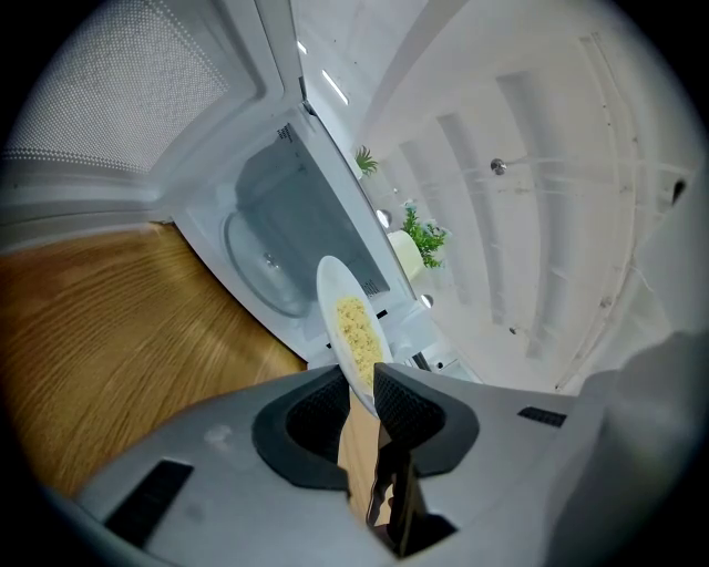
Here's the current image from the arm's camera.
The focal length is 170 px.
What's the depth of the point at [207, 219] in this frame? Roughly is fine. 0.2m
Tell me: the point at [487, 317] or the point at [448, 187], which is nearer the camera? the point at [448, 187]
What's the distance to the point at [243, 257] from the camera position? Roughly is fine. 0.2m
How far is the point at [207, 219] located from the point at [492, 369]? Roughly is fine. 6.8m
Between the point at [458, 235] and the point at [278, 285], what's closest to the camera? the point at [278, 285]
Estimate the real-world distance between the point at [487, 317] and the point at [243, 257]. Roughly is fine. 6.0m
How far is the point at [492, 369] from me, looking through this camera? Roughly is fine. 4.2m
